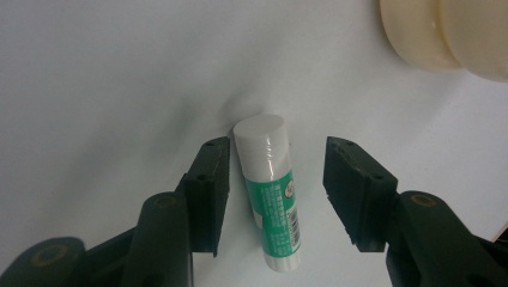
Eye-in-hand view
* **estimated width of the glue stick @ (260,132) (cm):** 2.4
